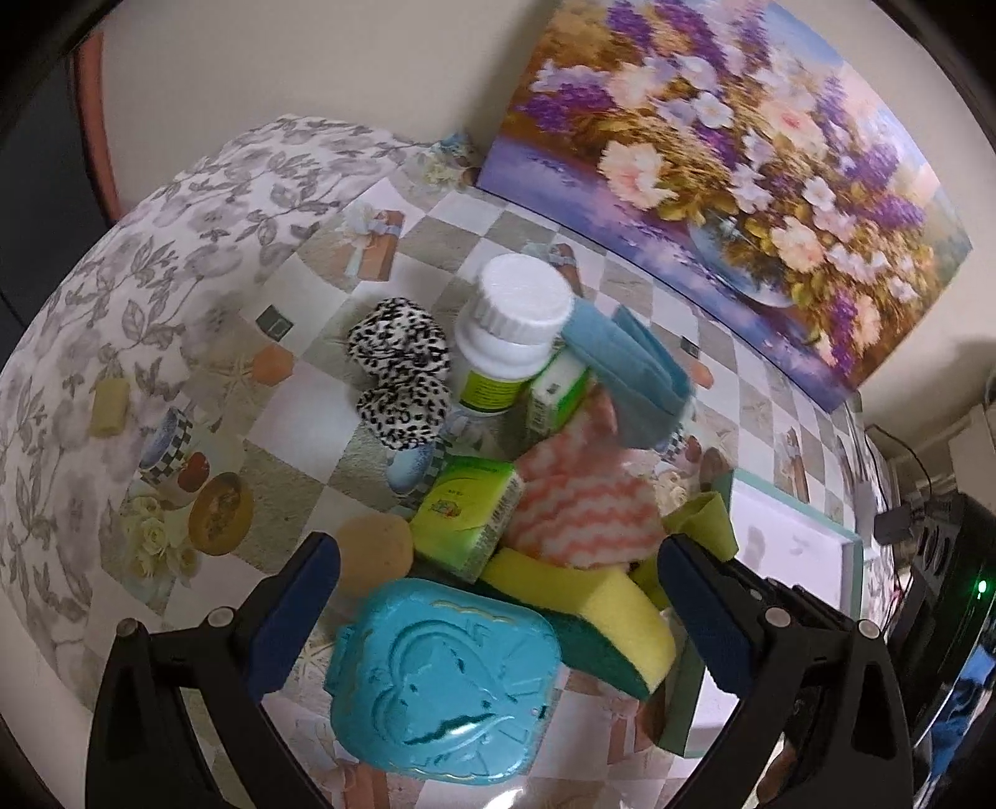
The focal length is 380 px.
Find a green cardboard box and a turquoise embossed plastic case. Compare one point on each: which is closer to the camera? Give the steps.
Green cardboard box: pixel (467, 513), depth ≈ 19.2 cm
Turquoise embossed plastic case: pixel (446, 681), depth ≈ 11.4 cm
Depths: 11.4 < 19.2
Answer: turquoise embossed plastic case
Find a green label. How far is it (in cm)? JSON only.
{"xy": [492, 392], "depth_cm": 22.4}
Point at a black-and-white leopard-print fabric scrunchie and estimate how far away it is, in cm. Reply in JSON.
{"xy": [401, 376], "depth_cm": 22.4}
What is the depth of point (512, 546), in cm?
20.0
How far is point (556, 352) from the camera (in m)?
0.227
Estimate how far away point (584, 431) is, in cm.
22.7
